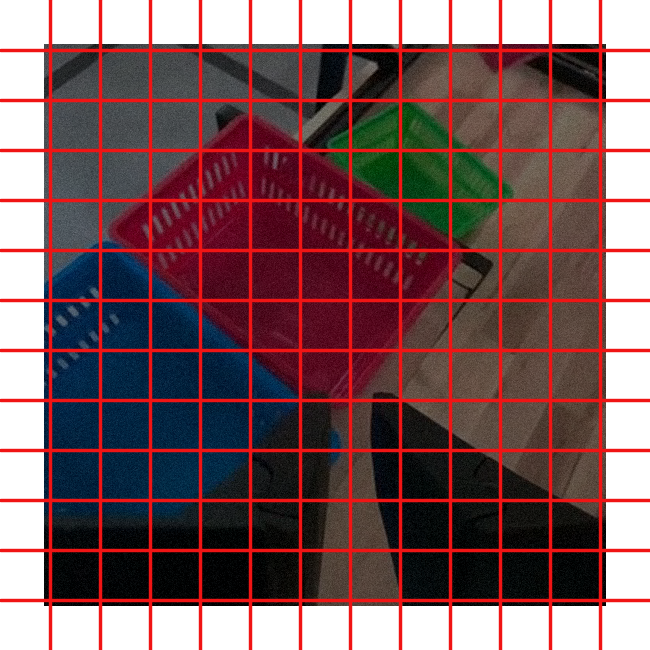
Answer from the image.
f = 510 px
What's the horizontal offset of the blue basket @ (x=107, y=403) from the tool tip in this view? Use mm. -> 120 mm left
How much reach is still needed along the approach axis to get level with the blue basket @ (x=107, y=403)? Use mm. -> ~141 mm
